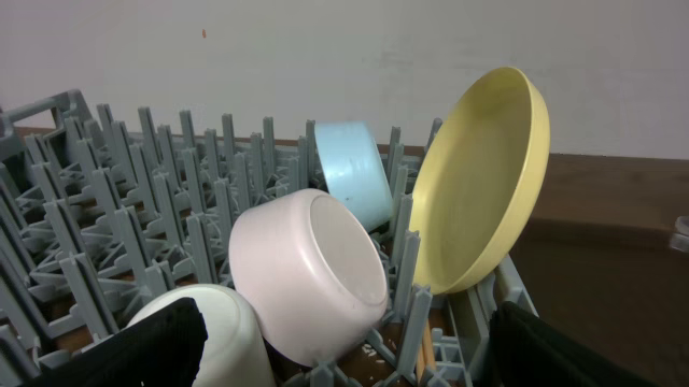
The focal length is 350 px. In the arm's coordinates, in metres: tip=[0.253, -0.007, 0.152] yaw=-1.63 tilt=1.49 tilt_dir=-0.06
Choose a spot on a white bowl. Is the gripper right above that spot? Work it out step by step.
White bowl: at (305, 261)
Going straight down, the gripper lands: below the picture
Error right in the picture ≈ -0.019 m
Error up in the picture ≈ 0.079 m
Picture right, in the arm's axes = (cos(yaw), sin(yaw)) = (cos(-1.63), sin(-1.63)) = (-0.059, -0.998)
Picture up, in the arm's axes = (-sin(yaw), cos(yaw)) = (0.998, -0.059)
Move = error right × picture right + error up × picture up = -0.019 × (-0.059, -0.998) + 0.079 × (0.998, -0.059) = (0.080, 0.014) m
New position = tip + move = (0.253, -0.007) + (0.080, 0.014) = (0.333, 0.007) m
Length of the move = √(0.080² + 0.014²) = 0.081 m
Lined up (within 0.02 m)? 0.081 ≥ 0.02, so no
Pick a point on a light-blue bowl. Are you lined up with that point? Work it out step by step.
Light-blue bowl: at (346, 143)
Going straight down, the gripper lands: below the picture
Error right in the picture ≈ 0.002 m
Error up in the picture ≈ 0.220 m
Picture right, in the arm's axes = (cos(yaw), sin(yaw)) = (cos(-1.63), sin(-1.63)) = (-0.059, -0.998)
Picture up, in the arm's axes = (-sin(yaw), cos(yaw)) = (0.998, -0.059)
Move = error right × picture right + error up × picture up = 0.002 × (-0.059, -0.998) + 0.220 × (0.998, -0.059) = (0.219, -0.015) m
New position = tip + move = (0.253, -0.007) + (0.219, -0.015) = (0.472, -0.022) m
Length of the move = √(0.219² + (-0.015)²) = 0.220 m
Lined up (within 0.02 m)? 0.220 ≥ 0.02, so no
